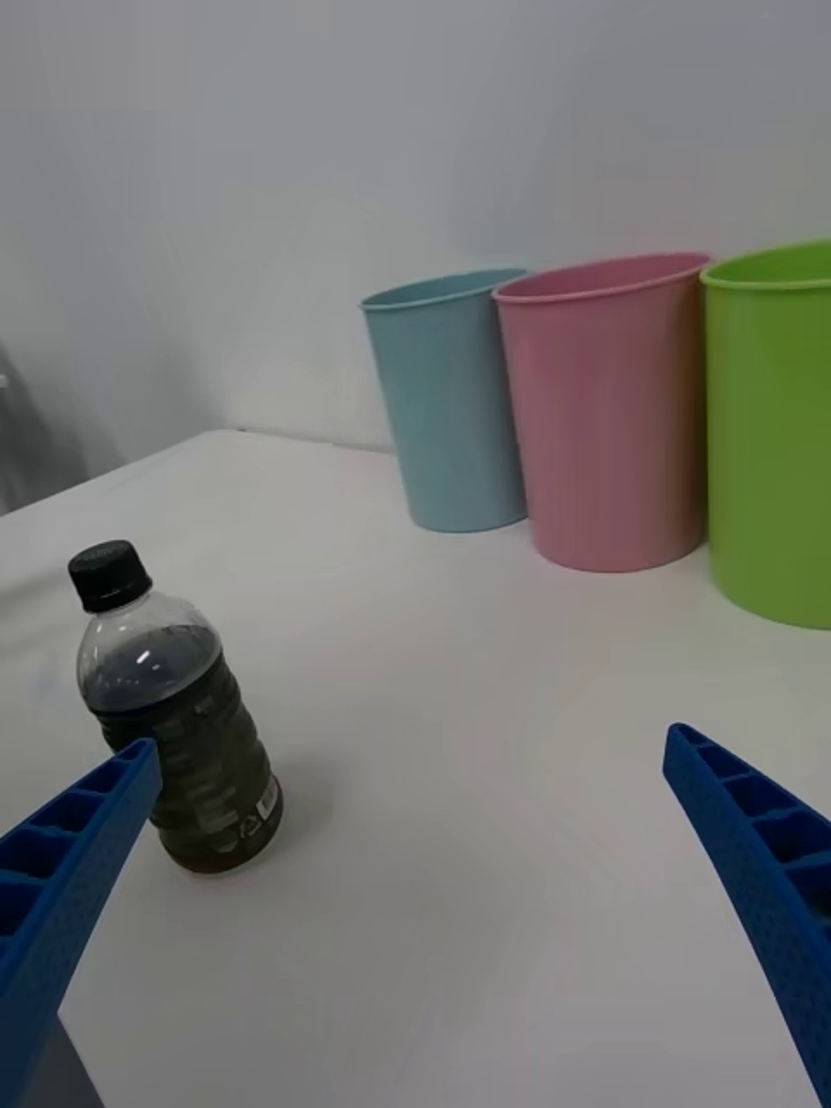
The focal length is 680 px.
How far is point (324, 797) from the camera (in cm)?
39.8
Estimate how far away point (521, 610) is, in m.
0.53
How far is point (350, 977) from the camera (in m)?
0.30
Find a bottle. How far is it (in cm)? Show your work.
Position in the image: (173, 714)
Endpoints: (105, 736), (230, 674)
Apparent size = sqrt((230 - 105)^2 + (736 - 674)^2) = 140 px
Actual size ≈ 6.5 cm
Depth = focal length * actual size / apparent size = 680 * 6.5 / 140 = 31.6 cm
